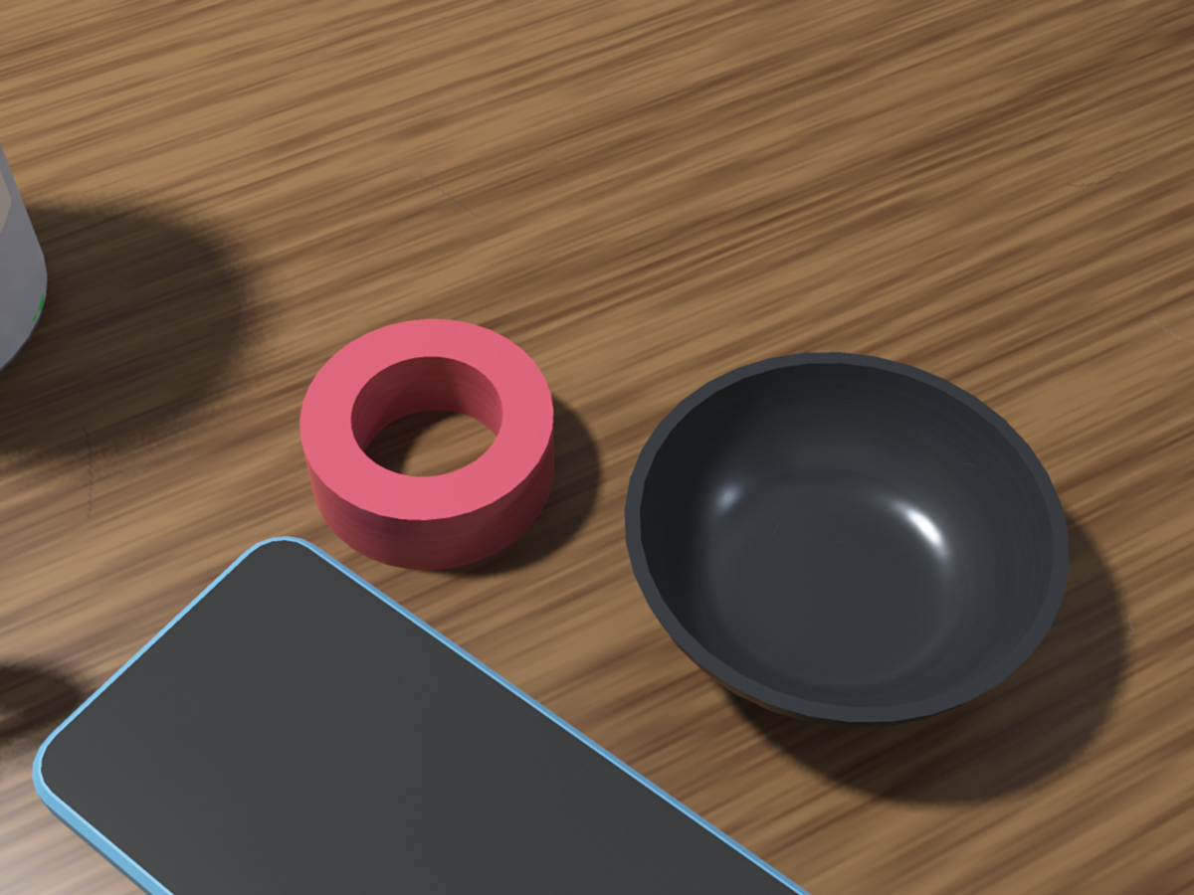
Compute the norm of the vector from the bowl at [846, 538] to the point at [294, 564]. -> 11.5 cm.
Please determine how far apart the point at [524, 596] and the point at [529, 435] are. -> 3.4 cm.
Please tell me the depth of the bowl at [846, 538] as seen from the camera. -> 34.8 cm.
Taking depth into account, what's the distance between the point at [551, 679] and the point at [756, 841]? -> 5.2 cm.
